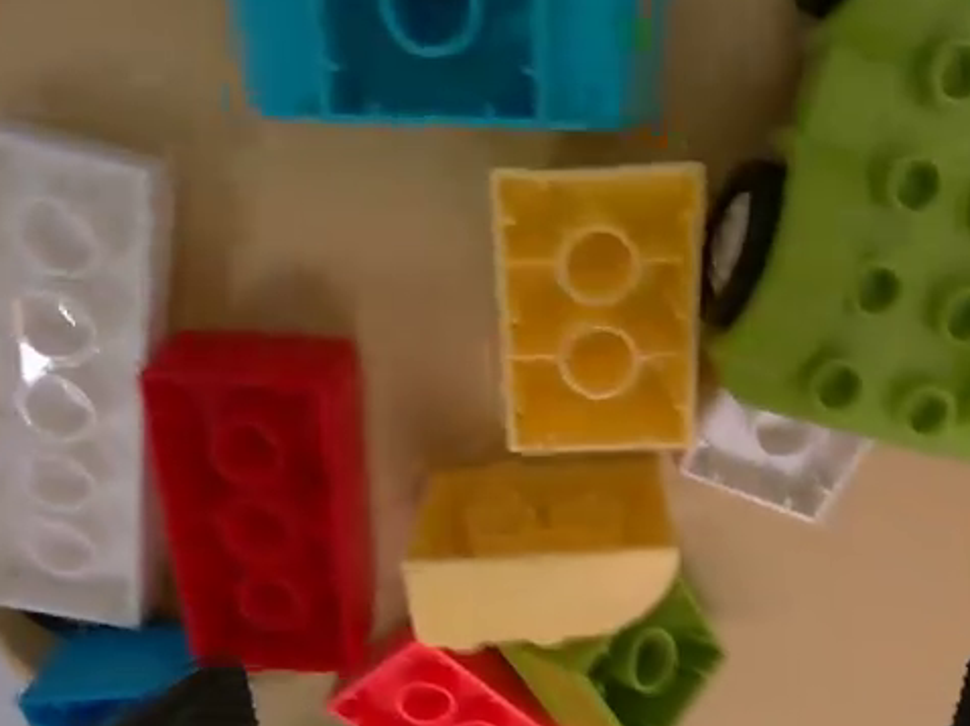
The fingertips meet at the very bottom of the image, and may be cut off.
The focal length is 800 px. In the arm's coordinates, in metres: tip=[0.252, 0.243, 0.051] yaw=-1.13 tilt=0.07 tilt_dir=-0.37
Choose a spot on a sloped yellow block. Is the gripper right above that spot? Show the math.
Sloped yellow block: pixel (544, 556)
Where the gripper would land: (588, 436)
Offset right in the picture: about -0.009 m
Offset up in the picture: about -0.010 m
Picture right, in the arm's axes = (cos(yaw), sin(yaw)) = (cos(-1.13), sin(-1.13)) = (0.427, -0.904)
Picture up, in the arm's axes = (-sin(yaw), cos(yaw)) = (0.904, 0.427)
Move = offset right * picture right + offset up * picture up = -0.009 * (0.427, -0.904) + (-0.010) * (0.904, 0.427) = (-0.013, 0.004) m
Target = tip + move = (0.252, 0.243) + (-0.013, 0.004) = (0.239, 0.247) m
Length of the move = sqrt((-0.013)^2 + 0.004^2) = 0.014 m
Lined up (within 0.02 m)? 0.014 < 0.02, so yes
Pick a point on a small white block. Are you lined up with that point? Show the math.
Small white block: pixel (774, 455)
Where the gripper would land: (588, 436)
Offset right in the picture: about 0.036 m
Offset up in the picture: about -0.001 m
Picture right, in the arm's axes = (cos(yaw), sin(yaw)) = (cos(-1.13), sin(-1.13)) = (0.427, -0.904)
Picture up, in the arm's axes = (-sin(yaw), cos(yaw)) = (0.904, 0.427)
Move = offset right * picture right + offset up * picture up = 0.036 * (0.427, -0.904) + (-0.001) * (0.904, 0.427) = (0.014, -0.033) m
Target = tip + move = (0.252, 0.243) + (0.014, -0.033) = (0.266, 0.210) m
Length of the move = sqrt(0.014^2 + (-0.033)^2) = 0.036 m
Lined up (within 0.02 m)? 0.036 >= 0.02, so no
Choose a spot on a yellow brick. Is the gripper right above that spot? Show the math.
Yellow brick: pixel (599, 374)
Where the gripper would land: (588, 436)
Offset right in the picture: about 0.001 m
Offset up in the picture: about 0.022 m
Picture right, in the arm's axes = (cos(yaw), sin(yaw)) = (cos(-1.13), sin(-1.13)) = (0.427, -0.904)
Picture up, in the arm's axes = (-sin(yaw), cos(yaw)) = (0.904, 0.427)
Move = offset right * picture right + offset up * picture up = 0.001 * (0.427, -0.904) + 0.022 * (0.904, 0.427) = (0.020, 0.008) m
Target = tip + move = (0.252, 0.243) + (0.020, 0.008) = (0.272, 0.251) m
Length of the move = sqrt(0.020^2 + 0.008^2) = 0.022 m
Lined up (within 0.02 m)? 0.022 >= 0.02, so no
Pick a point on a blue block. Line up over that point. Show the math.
Blue block: pixel (425, 13)
Where the gripper would land: (588, 436)
Offset right in the picture: about -0.023 m
Offset up in the picture: about 0.078 m
Picture right, in the arm's axes = (cos(yaw), sin(yaw)) = (cos(-1.13), sin(-1.13)) = (0.427, -0.904)
Picture up, in the arm's axes = (-sin(yaw), cos(yaw)) = (0.904, 0.427)
Move = offset right * picture right + offset up * picture up = -0.023 * (0.427, -0.904) + 0.078 * (0.904, 0.427) = (0.061, 0.054) m
Target = tip + move = (0.252, 0.243) + (0.061, 0.054) = (0.313, 0.297) m
Length of the move = sqrt(0.061^2 + 0.054^2) = 0.081 m
Lined up already (within 0.02 m)? 0.081 >= 0.02, so no
